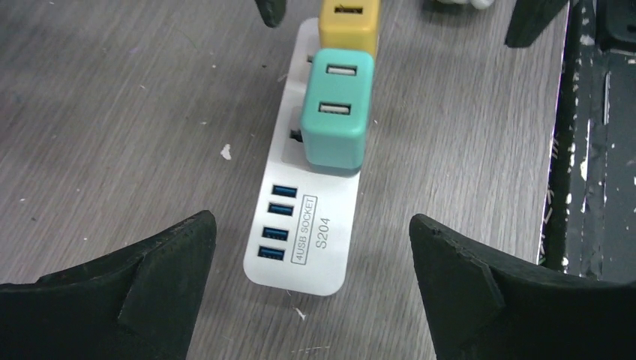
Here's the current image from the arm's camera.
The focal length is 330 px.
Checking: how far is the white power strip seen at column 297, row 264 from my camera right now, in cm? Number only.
15.1
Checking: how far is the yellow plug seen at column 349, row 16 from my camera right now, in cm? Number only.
13.9
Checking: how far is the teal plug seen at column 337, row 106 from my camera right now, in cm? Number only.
12.6
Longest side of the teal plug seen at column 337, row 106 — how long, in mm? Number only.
51
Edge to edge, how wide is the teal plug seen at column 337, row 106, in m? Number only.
0.025
